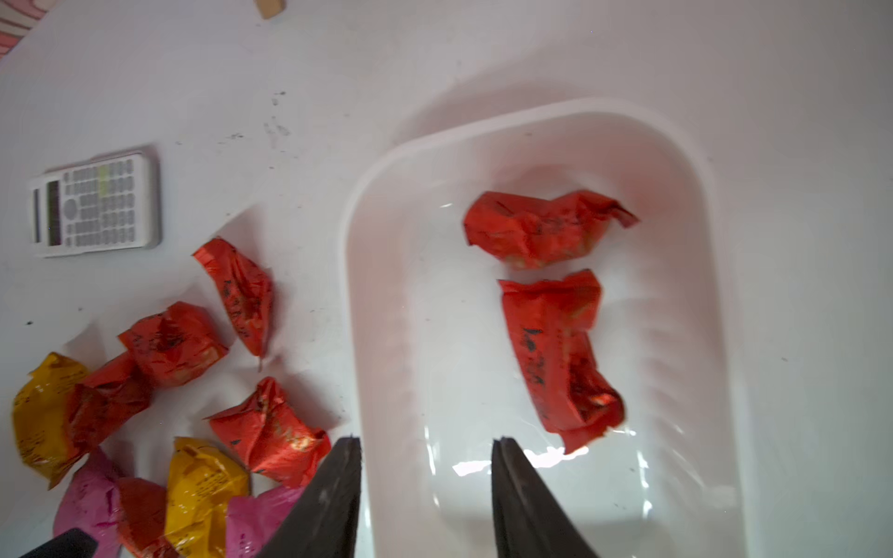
To centre the crinkled red foil tea bag @ (280,448), which direction would be productive to pan, right or left?
A: right
B: left
Answer:
B
If the camera were level and pointing due south, would the crinkled red foil tea bag @ (280,448) be toward the west or east?
A: west
B: east
Answer:
B
